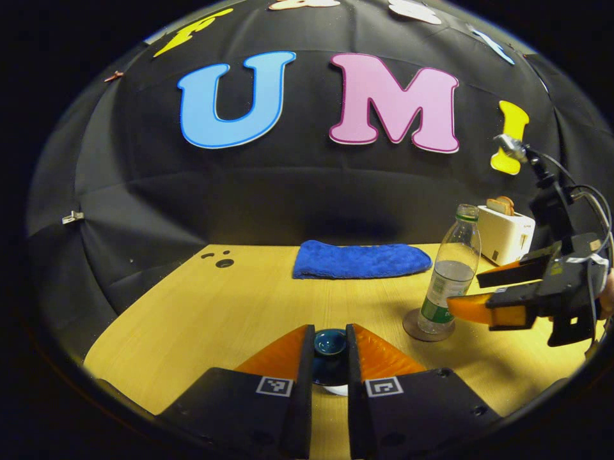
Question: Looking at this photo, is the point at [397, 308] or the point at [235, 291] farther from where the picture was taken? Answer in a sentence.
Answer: In this photo, of the point at [397, 308] and the point at [235, 291], the more distant one is the point at [235, 291].

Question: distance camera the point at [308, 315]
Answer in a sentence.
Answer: The camera sees the point at [308, 315] at a depth of 0.330 metres.

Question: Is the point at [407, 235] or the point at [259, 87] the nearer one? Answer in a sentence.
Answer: Comparing how far the point at [407, 235] and the point at [259, 87] are from the camera, the nearer is the point at [259, 87].

